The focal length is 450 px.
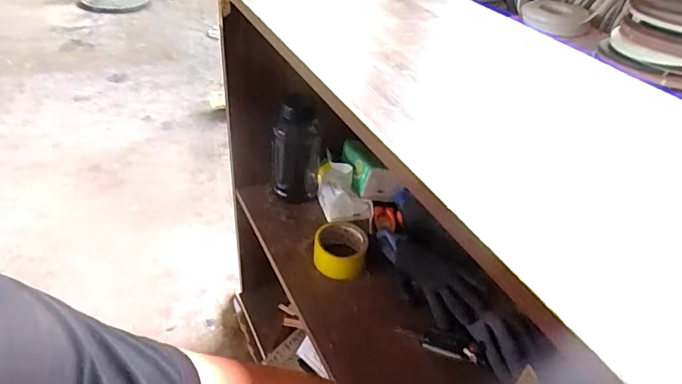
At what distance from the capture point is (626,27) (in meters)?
2.00

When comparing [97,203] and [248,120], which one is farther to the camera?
[97,203]

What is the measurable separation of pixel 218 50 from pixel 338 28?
2.04 m

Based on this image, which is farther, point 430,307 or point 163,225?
point 163,225

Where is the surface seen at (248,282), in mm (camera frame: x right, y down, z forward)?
(-228, 225, 1108)

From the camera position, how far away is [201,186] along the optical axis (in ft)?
5.48

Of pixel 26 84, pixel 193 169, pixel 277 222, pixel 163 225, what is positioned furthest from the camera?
pixel 26 84

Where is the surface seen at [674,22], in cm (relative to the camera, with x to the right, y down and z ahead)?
(140.0, -71.0, 188.3)

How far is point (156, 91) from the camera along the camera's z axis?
2464 millimetres

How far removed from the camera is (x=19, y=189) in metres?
1.67

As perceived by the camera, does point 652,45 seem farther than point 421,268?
Yes

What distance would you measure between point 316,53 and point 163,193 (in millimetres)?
976

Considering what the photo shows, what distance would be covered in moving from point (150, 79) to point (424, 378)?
236.2 cm

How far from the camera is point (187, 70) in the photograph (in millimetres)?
2594

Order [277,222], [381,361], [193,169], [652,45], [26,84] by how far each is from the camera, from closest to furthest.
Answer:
[381,361] → [277,222] → [193,169] → [652,45] → [26,84]

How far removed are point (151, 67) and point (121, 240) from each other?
4.534 ft

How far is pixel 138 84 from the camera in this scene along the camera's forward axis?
2.47 meters

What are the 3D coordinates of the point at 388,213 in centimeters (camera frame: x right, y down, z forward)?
(9.8, 4.5, 92.3)

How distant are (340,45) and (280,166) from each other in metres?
0.28

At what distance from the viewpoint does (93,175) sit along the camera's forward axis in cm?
170.8

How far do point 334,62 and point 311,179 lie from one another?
0.26 metres

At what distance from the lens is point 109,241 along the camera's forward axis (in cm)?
160.1

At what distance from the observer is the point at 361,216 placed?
91.3 centimetres
